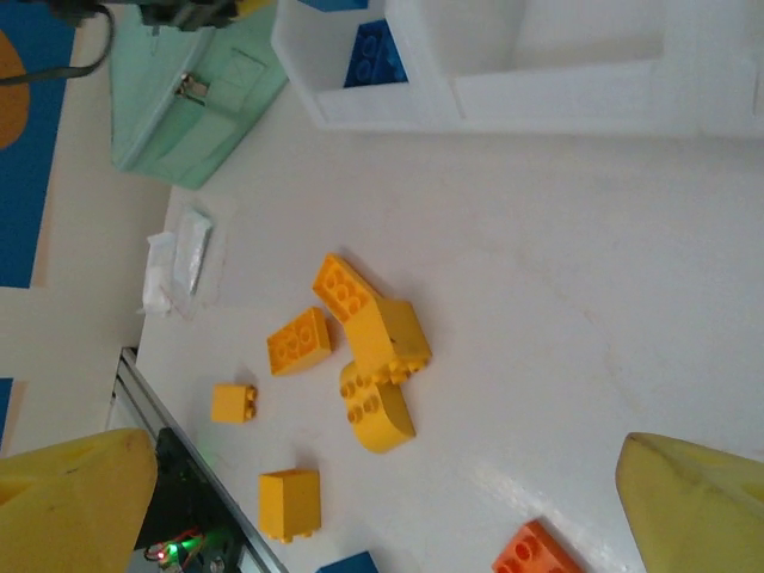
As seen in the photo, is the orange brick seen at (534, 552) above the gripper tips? No
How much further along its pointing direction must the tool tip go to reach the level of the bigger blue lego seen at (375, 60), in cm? 27.7 centimeters
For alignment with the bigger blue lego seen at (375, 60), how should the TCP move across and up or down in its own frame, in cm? 0.7 centimeters to the left, 6.7 centimeters up
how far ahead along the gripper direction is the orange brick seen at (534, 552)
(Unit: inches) 2.5 inches
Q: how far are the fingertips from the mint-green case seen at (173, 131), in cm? 44.1 centimeters
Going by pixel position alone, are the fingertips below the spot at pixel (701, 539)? No
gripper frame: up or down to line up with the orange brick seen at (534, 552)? Down
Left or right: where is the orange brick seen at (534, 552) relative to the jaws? Right
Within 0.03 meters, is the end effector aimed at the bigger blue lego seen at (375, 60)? No
